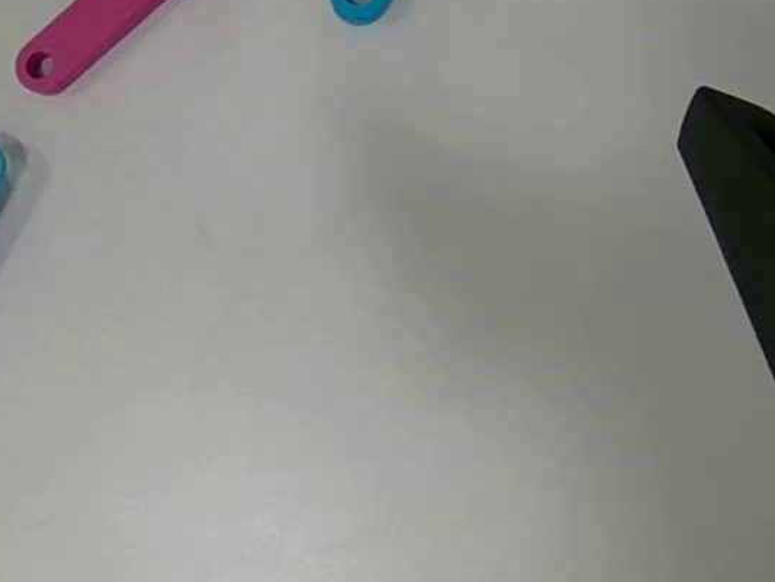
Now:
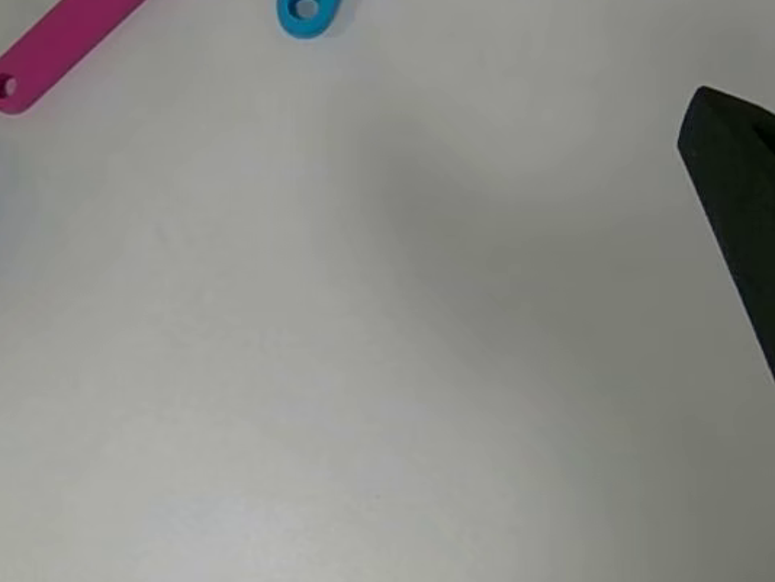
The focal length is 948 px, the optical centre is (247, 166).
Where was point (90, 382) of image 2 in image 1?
[122, 378]
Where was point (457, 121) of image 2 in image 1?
[519, 118]
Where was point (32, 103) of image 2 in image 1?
[68, 85]
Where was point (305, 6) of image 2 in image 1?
out of view
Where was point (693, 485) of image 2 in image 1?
[760, 516]
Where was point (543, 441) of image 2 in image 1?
[600, 462]
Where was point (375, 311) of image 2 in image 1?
[424, 316]
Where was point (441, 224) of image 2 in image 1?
[499, 227]
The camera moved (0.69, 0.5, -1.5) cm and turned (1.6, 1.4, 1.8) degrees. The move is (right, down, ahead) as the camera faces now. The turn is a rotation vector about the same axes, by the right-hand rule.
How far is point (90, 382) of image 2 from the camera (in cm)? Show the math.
Match in image 1: (122, 378)
Lens distortion: small
Corrected for the turn = (122, 378) rotated by (-1.6, -1.4, -1.8) degrees = (105, 411)
Parallax in y = 411 - 382 = 29 px
Pixels from centre = 411 - 166 = 245 px
Depth = (focal length * move down - pixels from centre * move ahead) / parallax = (948 * 0.5 - 245 * (-1.5)) / 29 = (474 - (-367.5)) / 29 = 841.5 / 29 = 29.0 cm
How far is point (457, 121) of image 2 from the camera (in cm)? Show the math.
Match in image 1: (519, 118)
Lens distortion: small
Corrected for the turn = (519, 118) rotated by (-1.6, -1.4, -1.8) degrees = (493, 137)
Parallax in x = 493 - 457 = 36 px
Pixels from centre = 493 - 247 = 246 px
Depth = (focal length * move right - pixels from centre * move ahead) / parallax = (948 * 0.69 - 246 * (-1.5)) / 36 = (654.12 - (-369)) / 36 = 1023.12 / 36 = 28.4 cm
